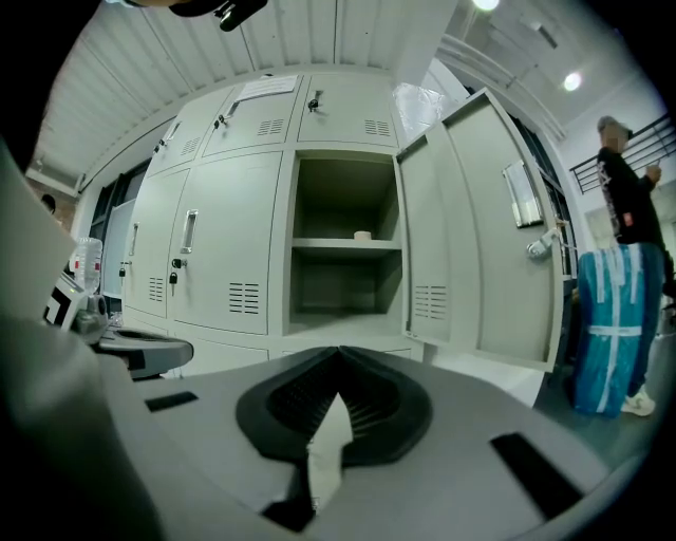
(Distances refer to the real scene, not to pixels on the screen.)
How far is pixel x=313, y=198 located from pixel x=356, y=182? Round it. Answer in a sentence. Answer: The straight-line distance between pixel x=313, y=198 and pixel x=356, y=182 is 0.21m.
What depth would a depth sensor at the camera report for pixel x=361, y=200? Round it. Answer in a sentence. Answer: Along the camera's viewing axis, pixel x=361, y=200 is 0.61m out.
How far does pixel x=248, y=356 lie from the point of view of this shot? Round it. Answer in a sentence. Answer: The camera is separated from pixel x=248, y=356 by 0.28m.
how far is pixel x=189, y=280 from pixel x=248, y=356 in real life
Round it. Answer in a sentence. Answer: From pixel x=248, y=356 to pixel x=189, y=280 it is 0.22m.
